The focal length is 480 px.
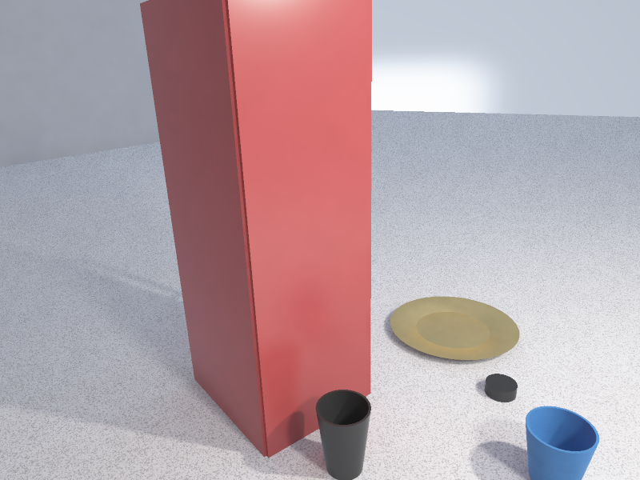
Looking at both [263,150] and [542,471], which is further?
[542,471]

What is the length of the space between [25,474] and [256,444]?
30.0 cm

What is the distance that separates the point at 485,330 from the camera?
0.908 metres

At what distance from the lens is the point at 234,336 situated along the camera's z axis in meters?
0.616

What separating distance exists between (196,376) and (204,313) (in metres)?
0.162

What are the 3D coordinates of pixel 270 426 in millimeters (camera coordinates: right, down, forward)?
(-65, 243, 619)

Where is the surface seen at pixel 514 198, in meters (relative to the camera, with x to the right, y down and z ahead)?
(0.733, -0.159, 1.797)

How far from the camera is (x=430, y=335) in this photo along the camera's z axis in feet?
2.940

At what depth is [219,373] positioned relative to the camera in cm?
69.4

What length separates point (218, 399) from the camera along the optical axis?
0.725 metres

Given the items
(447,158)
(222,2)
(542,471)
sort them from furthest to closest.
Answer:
(447,158)
(542,471)
(222,2)

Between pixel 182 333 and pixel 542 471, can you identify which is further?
pixel 182 333

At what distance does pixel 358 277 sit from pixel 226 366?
225 millimetres

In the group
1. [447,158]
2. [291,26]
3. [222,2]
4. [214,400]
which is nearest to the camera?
[222,2]

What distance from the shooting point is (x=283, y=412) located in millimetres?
628

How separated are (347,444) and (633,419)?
428mm

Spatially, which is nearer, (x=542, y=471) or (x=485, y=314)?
(x=542, y=471)

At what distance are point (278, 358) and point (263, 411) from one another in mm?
74

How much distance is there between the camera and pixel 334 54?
53.5 centimetres

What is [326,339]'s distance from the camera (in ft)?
2.112

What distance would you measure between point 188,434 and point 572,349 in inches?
26.12

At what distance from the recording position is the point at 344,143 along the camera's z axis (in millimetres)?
577

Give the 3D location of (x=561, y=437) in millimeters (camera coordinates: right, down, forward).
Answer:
(302, 247, 596)
